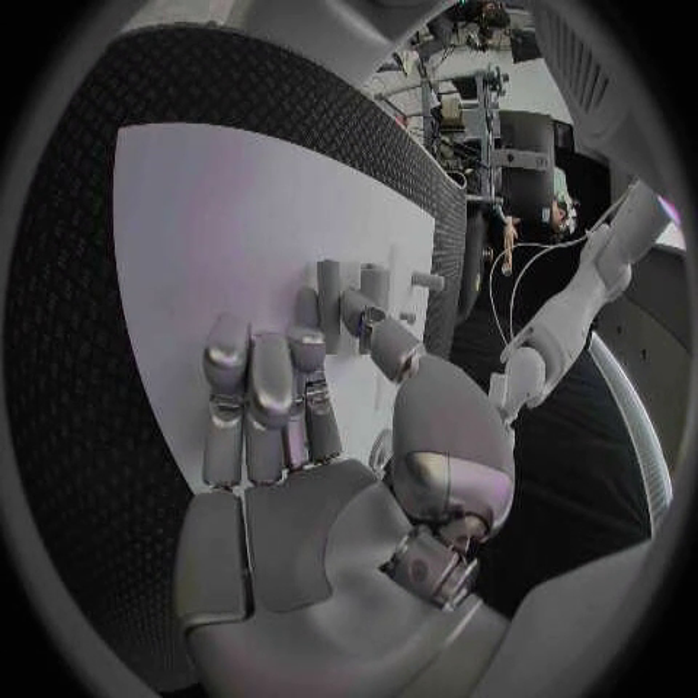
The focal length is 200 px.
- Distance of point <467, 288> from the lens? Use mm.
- Roughly 1123 mm.
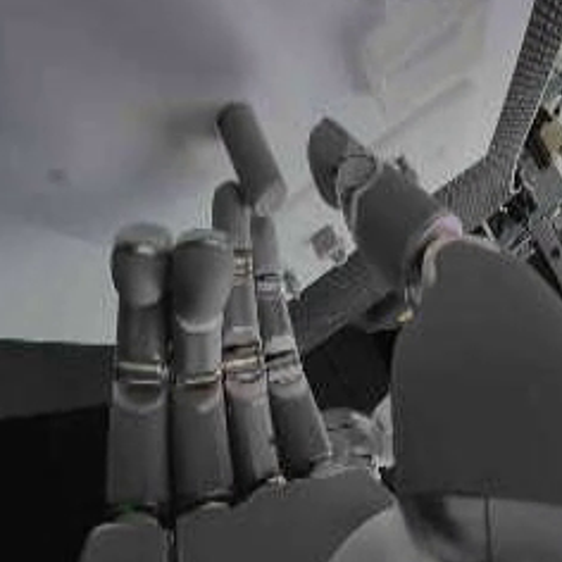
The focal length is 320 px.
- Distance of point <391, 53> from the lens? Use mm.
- Roughly 133 mm.
